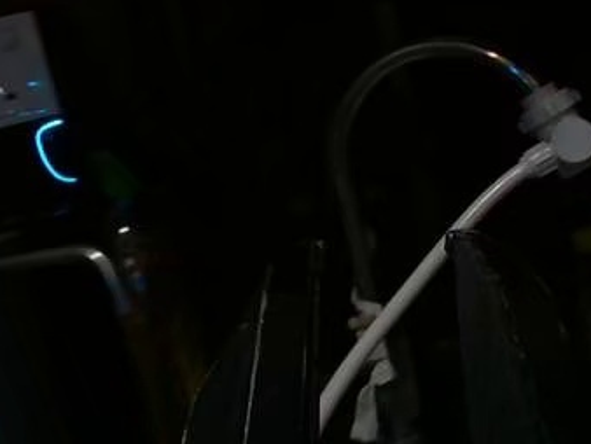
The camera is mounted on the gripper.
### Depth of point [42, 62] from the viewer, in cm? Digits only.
55.0

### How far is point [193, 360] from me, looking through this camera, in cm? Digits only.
52.1

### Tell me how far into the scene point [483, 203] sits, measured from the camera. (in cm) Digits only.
45.0

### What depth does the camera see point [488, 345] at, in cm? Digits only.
8.9

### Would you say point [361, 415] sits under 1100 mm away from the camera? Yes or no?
yes

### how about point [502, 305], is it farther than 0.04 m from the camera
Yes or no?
yes

